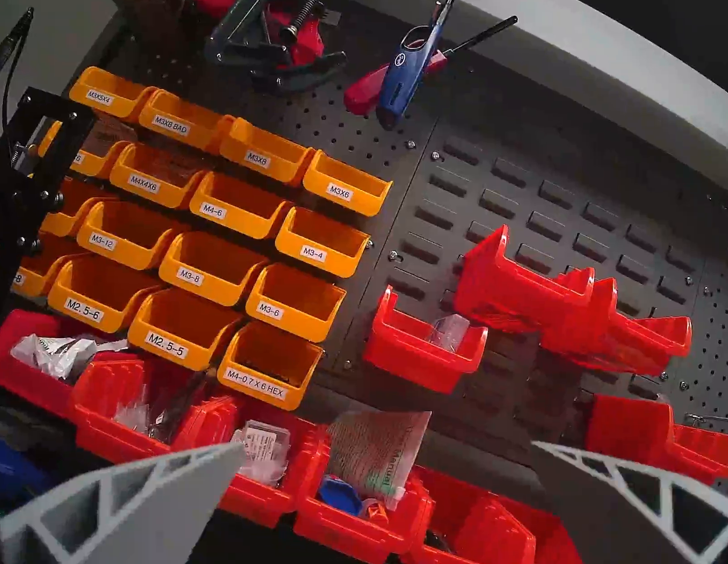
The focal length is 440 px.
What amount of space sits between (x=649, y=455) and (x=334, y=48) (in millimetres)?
651

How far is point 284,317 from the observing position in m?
0.461

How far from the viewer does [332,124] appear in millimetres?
598

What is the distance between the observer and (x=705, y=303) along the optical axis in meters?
0.593

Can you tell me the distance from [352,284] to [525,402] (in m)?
0.273

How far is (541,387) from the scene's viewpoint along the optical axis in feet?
1.800

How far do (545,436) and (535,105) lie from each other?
1.538 feet

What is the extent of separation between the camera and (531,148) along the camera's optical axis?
2.013 ft

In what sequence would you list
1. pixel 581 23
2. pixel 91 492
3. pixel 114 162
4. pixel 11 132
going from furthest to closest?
pixel 581 23, pixel 114 162, pixel 11 132, pixel 91 492

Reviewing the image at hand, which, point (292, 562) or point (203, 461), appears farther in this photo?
point (292, 562)

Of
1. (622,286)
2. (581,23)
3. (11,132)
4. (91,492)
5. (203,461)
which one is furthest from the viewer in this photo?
(581,23)

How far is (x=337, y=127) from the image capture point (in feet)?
1.963

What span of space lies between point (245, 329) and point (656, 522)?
0.455 m

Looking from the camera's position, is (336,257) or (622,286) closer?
(336,257)

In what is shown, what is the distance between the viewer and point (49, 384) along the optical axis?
0.353 m

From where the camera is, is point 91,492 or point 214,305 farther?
point 214,305

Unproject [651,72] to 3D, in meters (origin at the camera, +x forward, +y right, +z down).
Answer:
(0.797, 0.563, -0.425)

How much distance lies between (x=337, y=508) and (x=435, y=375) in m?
0.146

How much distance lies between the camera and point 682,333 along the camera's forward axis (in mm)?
415

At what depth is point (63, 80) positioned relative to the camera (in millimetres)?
705

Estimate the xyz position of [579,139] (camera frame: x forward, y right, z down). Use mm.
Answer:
(624, 314, -213)

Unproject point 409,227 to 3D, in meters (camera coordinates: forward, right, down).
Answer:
(0.576, 0.060, -0.072)

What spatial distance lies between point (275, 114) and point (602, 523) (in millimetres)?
611
